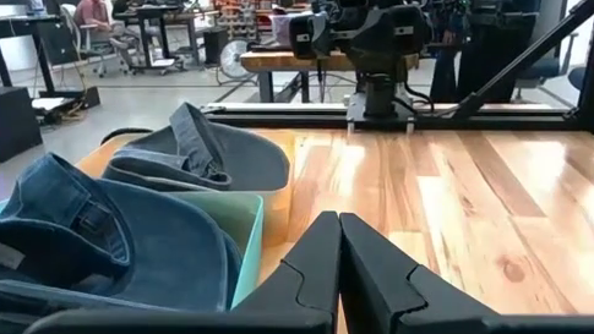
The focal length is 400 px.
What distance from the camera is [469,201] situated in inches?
18.98

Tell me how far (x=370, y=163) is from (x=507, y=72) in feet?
1.035

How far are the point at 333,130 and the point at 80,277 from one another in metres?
0.530

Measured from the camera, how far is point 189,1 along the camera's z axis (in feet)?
15.259

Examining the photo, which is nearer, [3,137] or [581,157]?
[581,157]

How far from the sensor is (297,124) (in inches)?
31.20

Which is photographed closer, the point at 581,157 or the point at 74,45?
the point at 581,157

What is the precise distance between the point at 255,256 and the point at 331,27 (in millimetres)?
365

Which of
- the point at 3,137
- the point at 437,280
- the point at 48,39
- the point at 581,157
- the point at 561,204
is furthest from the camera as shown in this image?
the point at 48,39

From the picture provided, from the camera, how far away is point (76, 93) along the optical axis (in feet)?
13.278

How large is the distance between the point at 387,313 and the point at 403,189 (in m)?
0.471

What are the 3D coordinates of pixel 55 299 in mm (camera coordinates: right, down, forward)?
(-138, 76, 229)

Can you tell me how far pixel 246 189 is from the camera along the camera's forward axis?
472mm

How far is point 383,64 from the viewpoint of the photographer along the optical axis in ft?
2.232

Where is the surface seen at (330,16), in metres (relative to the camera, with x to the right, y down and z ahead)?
(0.048, -0.218, 0.571)

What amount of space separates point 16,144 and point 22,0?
71.20 inches

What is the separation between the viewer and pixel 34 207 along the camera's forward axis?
12.64 inches

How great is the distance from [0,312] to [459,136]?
66.6 cm

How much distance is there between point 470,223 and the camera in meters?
0.436

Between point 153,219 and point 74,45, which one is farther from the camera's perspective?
point 74,45

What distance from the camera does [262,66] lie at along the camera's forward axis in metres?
1.707

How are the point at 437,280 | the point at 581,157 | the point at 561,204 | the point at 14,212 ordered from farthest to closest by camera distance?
1. the point at 581,157
2. the point at 561,204
3. the point at 14,212
4. the point at 437,280

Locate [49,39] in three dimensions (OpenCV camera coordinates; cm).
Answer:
(-257.0, -132.5, 415.5)
